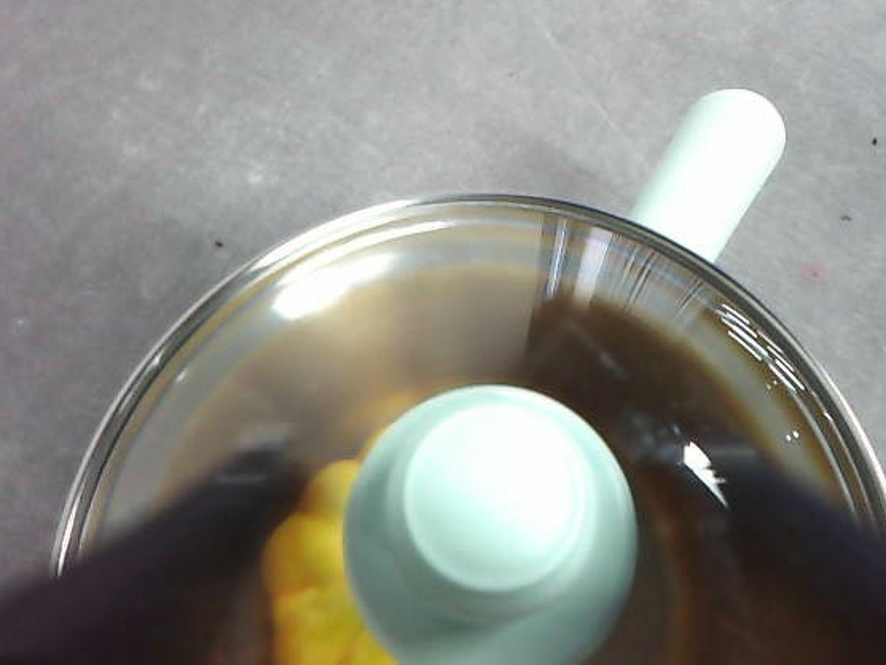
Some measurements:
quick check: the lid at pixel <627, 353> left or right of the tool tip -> right
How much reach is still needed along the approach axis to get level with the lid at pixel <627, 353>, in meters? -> about 0.036 meters
